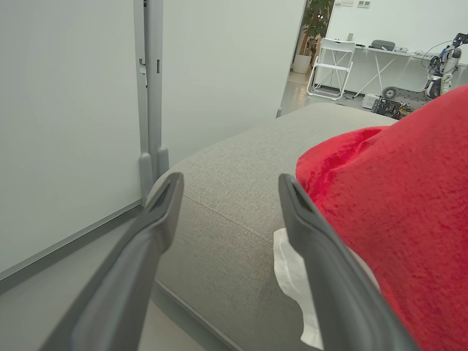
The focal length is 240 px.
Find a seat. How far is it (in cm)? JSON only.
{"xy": [335, 47], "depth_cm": 330.9}
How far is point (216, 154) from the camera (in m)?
0.496
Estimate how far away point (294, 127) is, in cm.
67.4
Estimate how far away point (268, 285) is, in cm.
31.7
